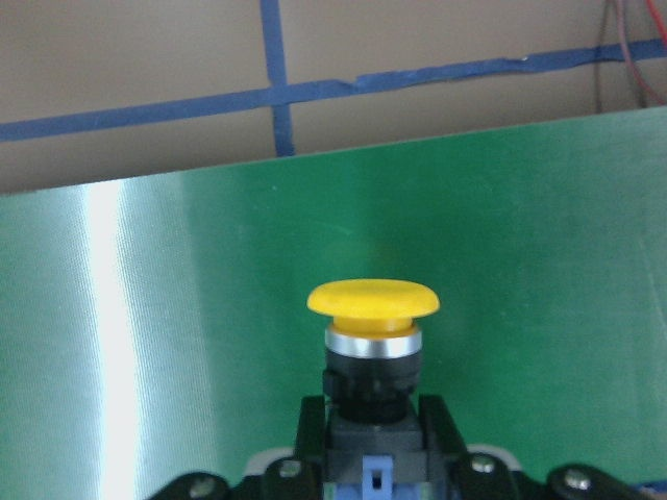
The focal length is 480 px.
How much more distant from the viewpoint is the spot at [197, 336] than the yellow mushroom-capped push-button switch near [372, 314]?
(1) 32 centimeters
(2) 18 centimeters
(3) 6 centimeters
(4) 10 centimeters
(3)
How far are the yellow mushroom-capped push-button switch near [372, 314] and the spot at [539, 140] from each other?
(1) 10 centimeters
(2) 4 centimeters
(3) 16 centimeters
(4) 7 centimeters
(1)
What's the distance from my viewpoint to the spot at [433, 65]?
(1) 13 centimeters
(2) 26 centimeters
(2)
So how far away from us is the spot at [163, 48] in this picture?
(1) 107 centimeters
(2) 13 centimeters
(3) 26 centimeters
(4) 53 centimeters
(3)
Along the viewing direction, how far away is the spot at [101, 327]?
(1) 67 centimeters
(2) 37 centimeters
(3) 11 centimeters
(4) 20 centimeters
(4)
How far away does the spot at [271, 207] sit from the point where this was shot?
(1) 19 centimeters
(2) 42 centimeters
(1)
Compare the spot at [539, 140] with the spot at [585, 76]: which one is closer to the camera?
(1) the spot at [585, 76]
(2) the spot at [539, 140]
(2)
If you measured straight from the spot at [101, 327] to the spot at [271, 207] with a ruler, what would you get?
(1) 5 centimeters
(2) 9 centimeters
(2)
